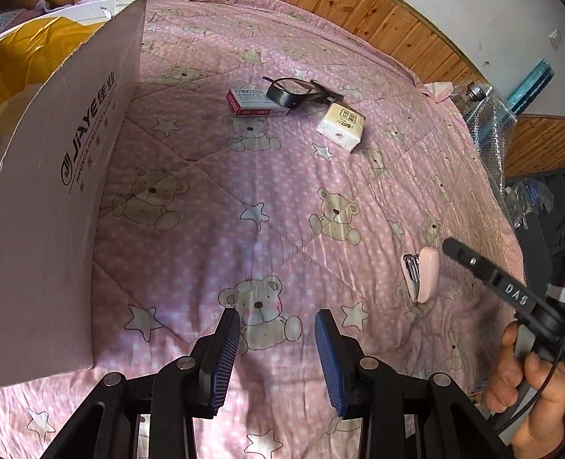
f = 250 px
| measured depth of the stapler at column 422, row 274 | 0.23 metres |
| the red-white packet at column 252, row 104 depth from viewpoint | 0.25 metres |
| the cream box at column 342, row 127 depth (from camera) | 0.28 metres |
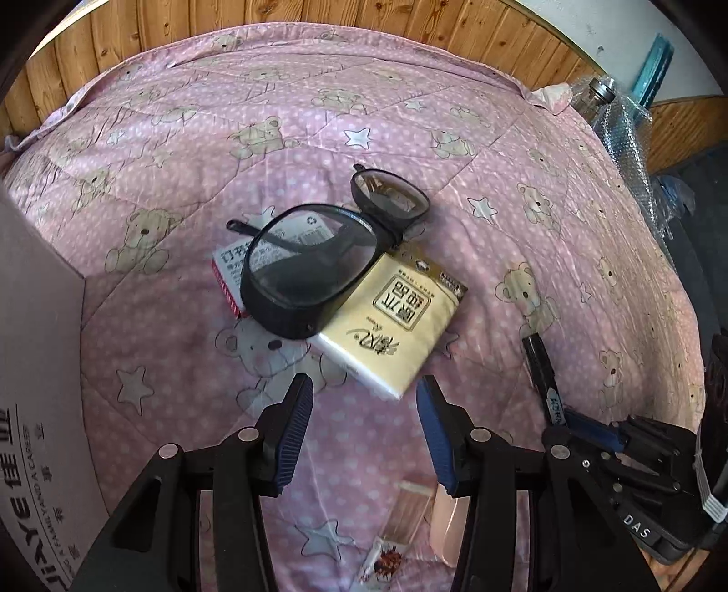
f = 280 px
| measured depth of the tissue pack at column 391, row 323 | 0.13 metres |
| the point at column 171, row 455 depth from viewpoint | 0.06 metres |
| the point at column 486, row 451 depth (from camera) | 0.07 metres |
